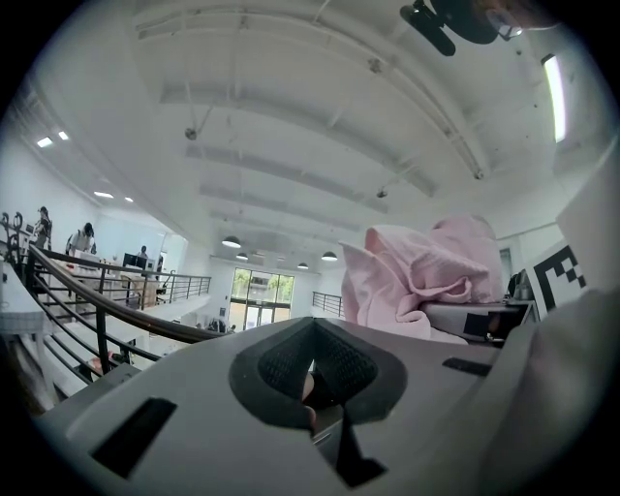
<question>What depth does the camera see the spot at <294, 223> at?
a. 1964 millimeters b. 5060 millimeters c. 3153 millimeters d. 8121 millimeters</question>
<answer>b</answer>
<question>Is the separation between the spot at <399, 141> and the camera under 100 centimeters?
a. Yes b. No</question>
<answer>b</answer>
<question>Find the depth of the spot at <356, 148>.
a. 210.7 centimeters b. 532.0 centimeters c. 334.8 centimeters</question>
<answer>a</answer>
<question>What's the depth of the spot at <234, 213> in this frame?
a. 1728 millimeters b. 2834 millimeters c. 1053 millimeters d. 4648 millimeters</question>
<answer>d</answer>
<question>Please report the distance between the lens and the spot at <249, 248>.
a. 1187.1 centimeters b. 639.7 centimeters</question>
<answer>b</answer>
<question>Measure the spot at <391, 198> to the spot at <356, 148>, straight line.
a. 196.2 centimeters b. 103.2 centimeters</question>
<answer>a</answer>
